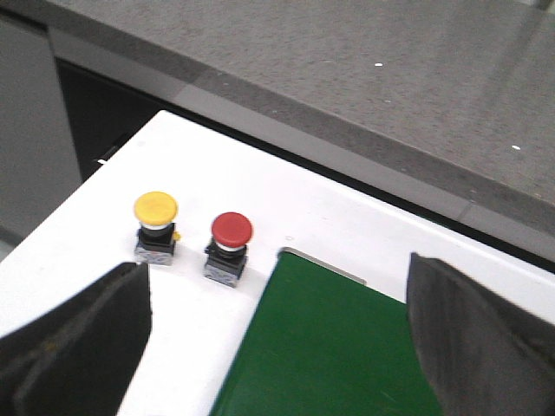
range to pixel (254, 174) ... 53.5 centimeters
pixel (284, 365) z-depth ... 31.3 centimeters
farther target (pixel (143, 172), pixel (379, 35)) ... pixel (379, 35)
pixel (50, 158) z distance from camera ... 79.4 centimeters
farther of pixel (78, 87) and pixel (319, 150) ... pixel (78, 87)
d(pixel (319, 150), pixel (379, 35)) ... 24.1 centimeters
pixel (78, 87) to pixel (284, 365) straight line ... 52.3 centimeters
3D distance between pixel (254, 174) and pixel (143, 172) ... 13.3 centimeters
